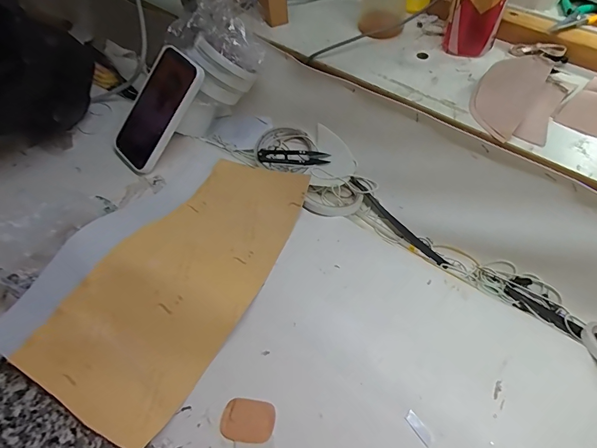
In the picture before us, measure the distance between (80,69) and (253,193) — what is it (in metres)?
0.366

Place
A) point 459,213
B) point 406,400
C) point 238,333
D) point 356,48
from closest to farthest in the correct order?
point 406,400
point 238,333
point 459,213
point 356,48

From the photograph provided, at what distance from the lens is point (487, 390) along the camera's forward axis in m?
0.363

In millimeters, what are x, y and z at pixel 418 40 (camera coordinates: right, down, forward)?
(172, -262, 539)

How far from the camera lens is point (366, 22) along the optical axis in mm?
537

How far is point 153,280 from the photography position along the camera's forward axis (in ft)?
1.324

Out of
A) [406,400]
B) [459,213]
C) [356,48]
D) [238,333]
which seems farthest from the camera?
[356,48]

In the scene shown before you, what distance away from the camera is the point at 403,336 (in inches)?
15.80

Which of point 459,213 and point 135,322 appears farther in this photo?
point 459,213

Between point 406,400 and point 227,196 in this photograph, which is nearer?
point 406,400

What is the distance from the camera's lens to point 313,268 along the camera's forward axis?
45.1cm

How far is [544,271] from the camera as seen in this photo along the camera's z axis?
1.430ft

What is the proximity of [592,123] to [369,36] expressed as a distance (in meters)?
0.304

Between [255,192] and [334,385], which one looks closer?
[334,385]

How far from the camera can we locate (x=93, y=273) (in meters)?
0.401

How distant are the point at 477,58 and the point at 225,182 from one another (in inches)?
14.95

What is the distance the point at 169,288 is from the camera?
0.405 m

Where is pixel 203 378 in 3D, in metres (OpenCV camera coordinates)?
(-0.094, 0.154, 0.391)

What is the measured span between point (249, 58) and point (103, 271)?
1.081 feet

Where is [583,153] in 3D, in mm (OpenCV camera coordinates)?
(311, -77, 398)

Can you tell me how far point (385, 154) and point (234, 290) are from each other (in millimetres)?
266

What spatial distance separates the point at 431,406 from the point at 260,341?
0.591ft

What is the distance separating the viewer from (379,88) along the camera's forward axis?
1.579 ft
